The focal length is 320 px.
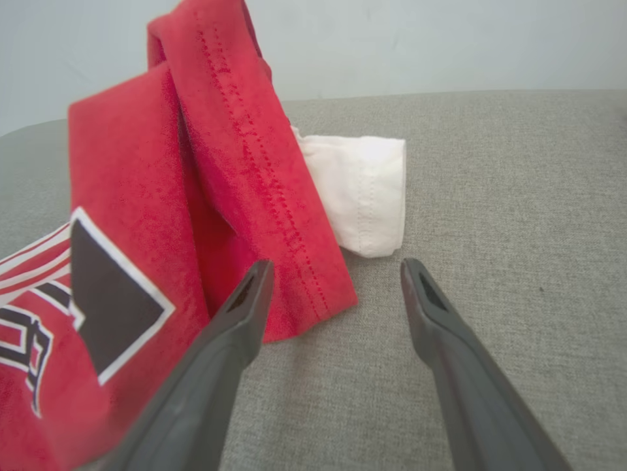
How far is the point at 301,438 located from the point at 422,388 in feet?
0.153

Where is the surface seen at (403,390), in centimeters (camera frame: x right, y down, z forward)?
(3.3, 5.7, 11.5)

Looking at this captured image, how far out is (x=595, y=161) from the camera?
16.8 cm

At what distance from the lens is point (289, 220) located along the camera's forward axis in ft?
0.385

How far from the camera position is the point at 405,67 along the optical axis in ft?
1.318

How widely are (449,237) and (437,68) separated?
0.332 meters

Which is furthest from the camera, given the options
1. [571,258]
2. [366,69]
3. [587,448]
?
[366,69]

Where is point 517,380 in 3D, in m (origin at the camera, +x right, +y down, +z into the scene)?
(0.073, 0.052, 0.107)

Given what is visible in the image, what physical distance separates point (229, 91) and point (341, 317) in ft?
0.317

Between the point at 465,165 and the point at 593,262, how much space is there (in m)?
0.086

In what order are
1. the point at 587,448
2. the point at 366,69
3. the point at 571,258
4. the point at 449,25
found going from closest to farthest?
the point at 587,448, the point at 571,258, the point at 449,25, the point at 366,69

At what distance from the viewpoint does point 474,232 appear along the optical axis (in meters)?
0.152

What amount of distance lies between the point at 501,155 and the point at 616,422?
148mm

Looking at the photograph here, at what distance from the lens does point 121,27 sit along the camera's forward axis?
481mm

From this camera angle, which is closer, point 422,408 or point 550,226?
point 422,408

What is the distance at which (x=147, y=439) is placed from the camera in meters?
0.058

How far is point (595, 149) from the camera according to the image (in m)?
0.176

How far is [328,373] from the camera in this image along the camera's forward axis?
0.410 ft

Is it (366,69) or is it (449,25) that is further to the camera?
(366,69)

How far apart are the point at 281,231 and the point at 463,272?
0.083 metres

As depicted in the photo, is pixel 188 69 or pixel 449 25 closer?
pixel 188 69

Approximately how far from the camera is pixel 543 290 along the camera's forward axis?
12.5 cm

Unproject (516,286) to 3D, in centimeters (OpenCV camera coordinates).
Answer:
(8.7, 2.2, 12.9)
